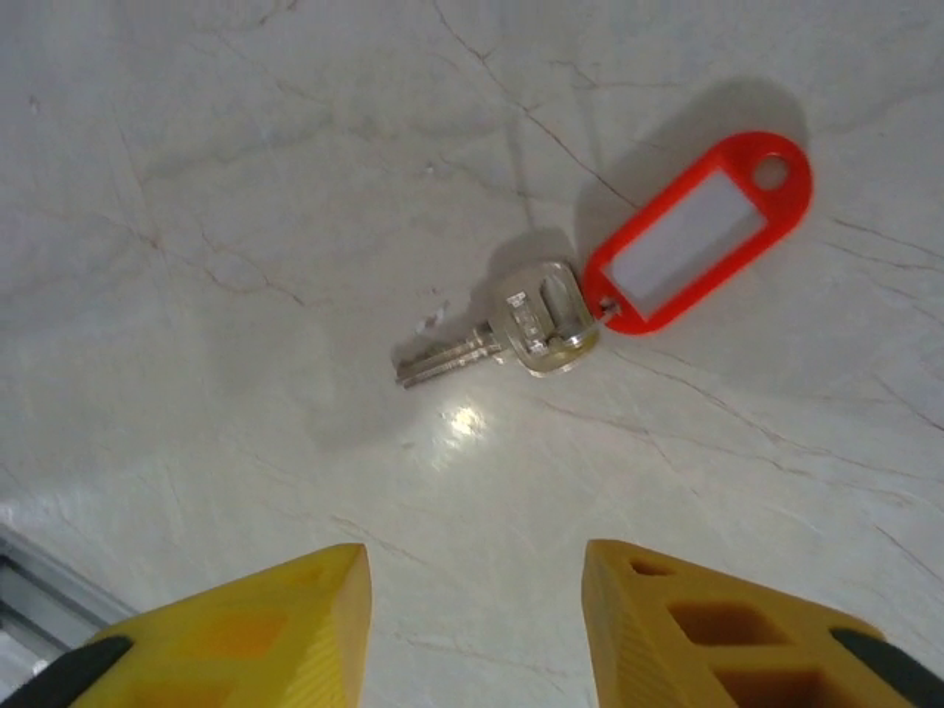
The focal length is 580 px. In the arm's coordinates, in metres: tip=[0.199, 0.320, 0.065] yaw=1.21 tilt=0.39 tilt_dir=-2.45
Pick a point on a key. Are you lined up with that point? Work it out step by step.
Key: at (542, 325)
Going straight down, the gripper lands at: (547, 443)
Gap right in the picture ~ -0.001 m
Gap up in the picture ~ 0.029 m
Picture right, in the arm's axes = (cos(yaw), sin(yaw)) = (cos(1.21), sin(1.21)) = (0.353, 0.936)
Picture up, in the arm's axes = (-sin(yaw), cos(yaw)) = (-0.936, 0.353)
Move = gap right * picture right + gap up * picture up = -0.001 * (0.353, 0.936) + 0.029 * (-0.936, 0.353) = (-0.027, 0.009) m
Goal = tip + move = (0.199, 0.320) + (-0.027, 0.009) = (0.172, 0.329) m
Length of the move = sqrt((-0.027)**2 + 0.009**2) = 0.028 m
Lined up (within 0.02 m)? 0.028 >= 0.02, so no
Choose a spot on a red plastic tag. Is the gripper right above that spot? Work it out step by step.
Red plastic tag: at (716, 217)
Going straight down, the gripper lands at: (547, 443)
Gap right in the picture ~ 0.033 m
Gap up in the picture ~ 0.054 m
Picture right, in the arm's axes = (cos(yaw), sin(yaw)) = (cos(1.21), sin(1.21)) = (0.353, 0.936)
Picture up, in the arm's axes = (-sin(yaw), cos(yaw)) = (-0.936, 0.353)
Move = gap right * picture right + gap up * picture up = 0.033 * (0.353, 0.936) + 0.054 * (-0.936, 0.353) = (-0.039, 0.050) m
Goal = tip + move = (0.199, 0.320) + (-0.039, 0.050) = (0.160, 0.370) m
Length of the move = sqrt((-0.039)**2 + 0.050**2) = 0.063 m
Lined up (within 0.02 m)? 0.063 >= 0.02, so no
